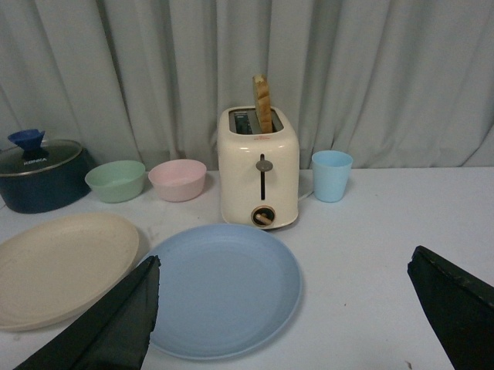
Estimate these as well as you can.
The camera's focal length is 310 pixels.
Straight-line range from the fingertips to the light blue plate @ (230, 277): 0.349 meters.
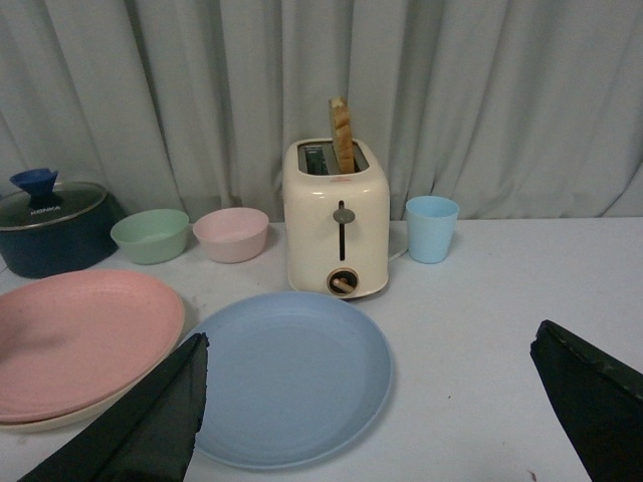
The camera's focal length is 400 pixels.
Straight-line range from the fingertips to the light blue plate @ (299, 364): 0.349 meters.
